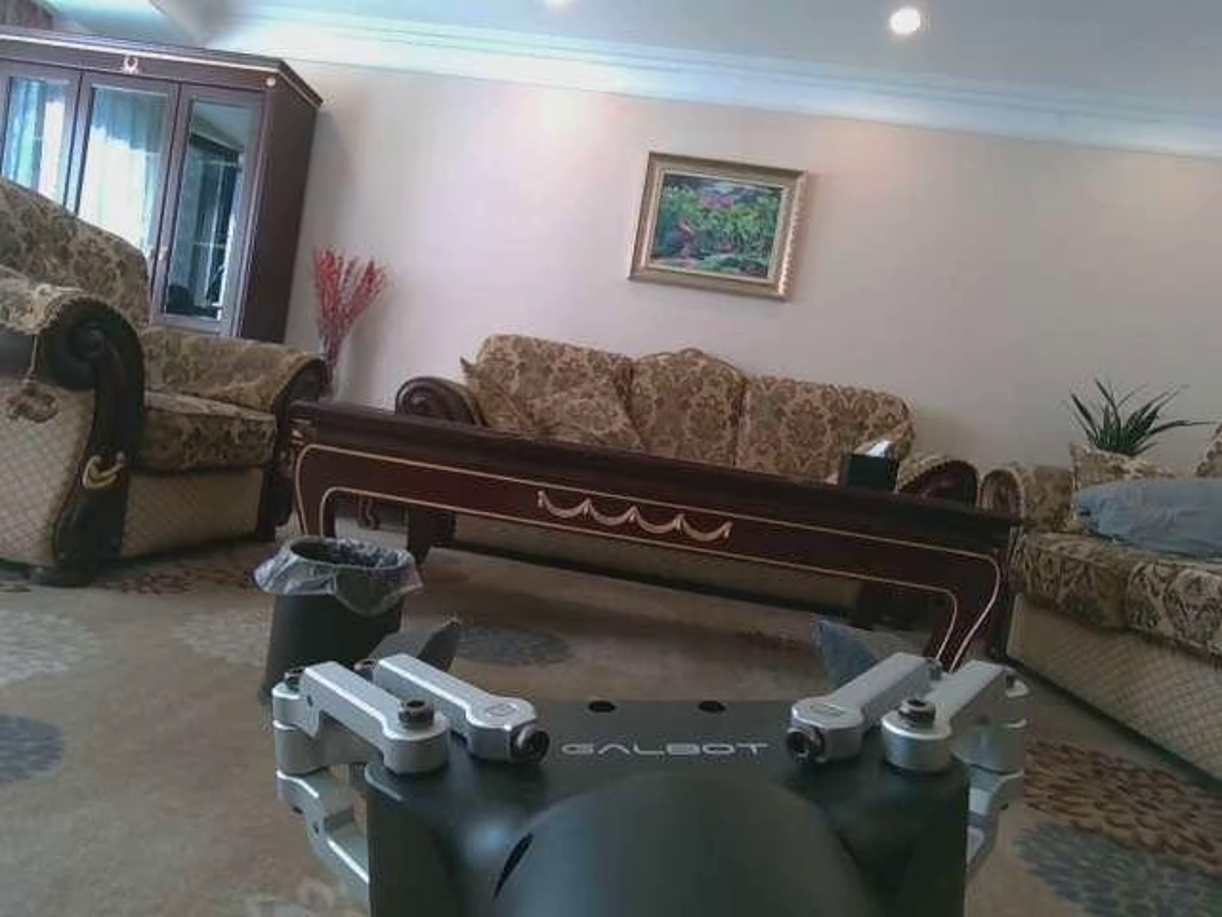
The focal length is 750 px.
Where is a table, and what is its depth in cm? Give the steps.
Location: (652, 514)
Edge pixels: (293, 452), (1005, 595)
Span in pixels = √((1005 − 293)² + (595 − 452)²) = 726 px
True span ≈ 169.5 cm
Distance = focal length × true span / span in pixels = 750 × 169.5 / 726 = 175.1 cm
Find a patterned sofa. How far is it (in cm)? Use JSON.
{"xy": [671, 409], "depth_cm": 350.3}
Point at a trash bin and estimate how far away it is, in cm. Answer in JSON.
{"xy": [333, 606], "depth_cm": 121.4}
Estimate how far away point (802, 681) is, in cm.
190.9
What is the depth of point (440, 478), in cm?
179.9
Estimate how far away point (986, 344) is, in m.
3.639
